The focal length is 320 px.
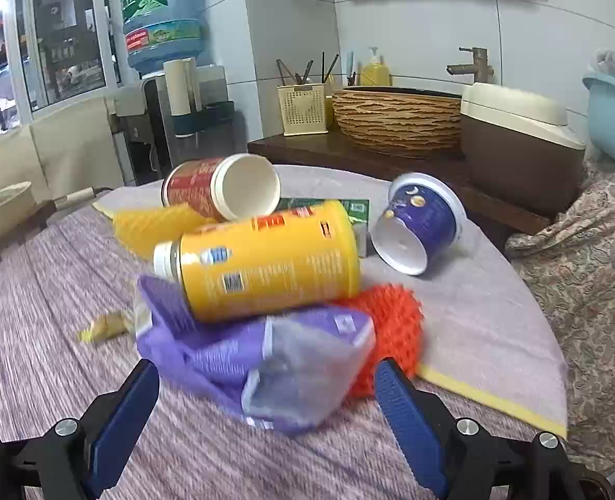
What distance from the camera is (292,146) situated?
31.32 inches

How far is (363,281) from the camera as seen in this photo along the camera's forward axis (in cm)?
29.7

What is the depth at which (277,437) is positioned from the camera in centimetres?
17.1

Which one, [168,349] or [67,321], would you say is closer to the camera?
[168,349]

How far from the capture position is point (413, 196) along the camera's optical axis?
283 millimetres

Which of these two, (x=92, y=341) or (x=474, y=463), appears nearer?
(x=474, y=463)

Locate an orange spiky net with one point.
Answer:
(396,325)

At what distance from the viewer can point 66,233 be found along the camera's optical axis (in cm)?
44.1

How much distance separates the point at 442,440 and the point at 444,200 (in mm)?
249

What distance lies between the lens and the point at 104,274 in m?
0.328

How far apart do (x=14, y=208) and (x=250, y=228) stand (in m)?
0.812

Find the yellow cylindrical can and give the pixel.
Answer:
(266, 263)

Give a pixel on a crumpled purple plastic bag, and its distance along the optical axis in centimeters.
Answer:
[266,362], 15.3 centimeters

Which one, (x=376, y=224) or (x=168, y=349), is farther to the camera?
(x=376, y=224)

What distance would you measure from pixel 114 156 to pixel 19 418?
1.126 m

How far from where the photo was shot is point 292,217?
0.674ft

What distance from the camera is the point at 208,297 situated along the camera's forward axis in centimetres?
18.7

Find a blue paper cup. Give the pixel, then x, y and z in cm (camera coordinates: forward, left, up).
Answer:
(422, 227), at (26.8, -10.1, 2.1)

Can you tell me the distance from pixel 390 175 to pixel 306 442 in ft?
1.749

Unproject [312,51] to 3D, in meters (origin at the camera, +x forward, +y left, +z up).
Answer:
(0.935, -0.039, 0.671)

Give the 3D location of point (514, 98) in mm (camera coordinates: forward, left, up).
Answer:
(372, -323, 234)
